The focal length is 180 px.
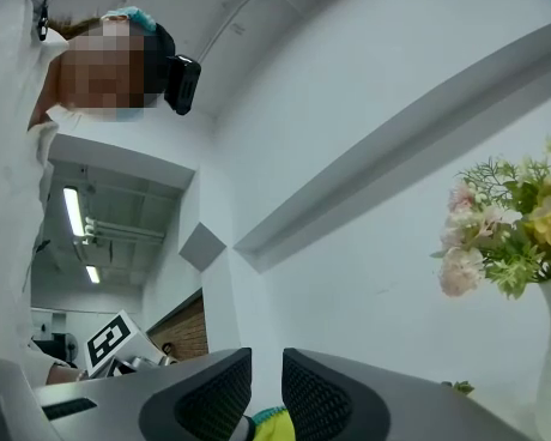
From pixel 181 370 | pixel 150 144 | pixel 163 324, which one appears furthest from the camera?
pixel 163 324

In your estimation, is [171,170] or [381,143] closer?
[381,143]

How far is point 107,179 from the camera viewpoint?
1.726m

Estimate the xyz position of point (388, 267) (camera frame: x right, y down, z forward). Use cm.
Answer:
(36.7, 13.8, 51.7)

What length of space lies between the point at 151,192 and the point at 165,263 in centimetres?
94.5

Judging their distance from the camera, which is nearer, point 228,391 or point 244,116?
point 228,391

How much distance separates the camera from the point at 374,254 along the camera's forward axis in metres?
0.562

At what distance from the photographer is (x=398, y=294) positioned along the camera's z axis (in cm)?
46.9

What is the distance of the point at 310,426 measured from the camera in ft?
0.173

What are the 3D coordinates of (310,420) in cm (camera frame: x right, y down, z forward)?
(1.9, 9.6, 5.5)

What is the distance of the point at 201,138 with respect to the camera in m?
1.410

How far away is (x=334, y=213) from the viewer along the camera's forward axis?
710 millimetres

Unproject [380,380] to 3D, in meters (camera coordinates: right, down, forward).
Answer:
(0.046, 0.064, 0.051)

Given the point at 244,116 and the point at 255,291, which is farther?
the point at 244,116

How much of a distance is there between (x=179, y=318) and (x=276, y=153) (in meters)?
1.953

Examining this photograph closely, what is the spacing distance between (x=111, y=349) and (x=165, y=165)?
1249 millimetres

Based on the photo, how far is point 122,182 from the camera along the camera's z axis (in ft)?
6.063

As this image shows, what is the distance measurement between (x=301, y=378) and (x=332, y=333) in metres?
0.634

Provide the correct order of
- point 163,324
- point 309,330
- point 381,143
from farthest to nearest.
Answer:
point 163,324 → point 309,330 → point 381,143

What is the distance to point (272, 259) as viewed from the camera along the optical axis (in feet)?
2.926

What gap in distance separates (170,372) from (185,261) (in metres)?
1.689

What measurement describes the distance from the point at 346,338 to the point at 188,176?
130.8cm

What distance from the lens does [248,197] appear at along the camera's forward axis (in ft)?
2.954
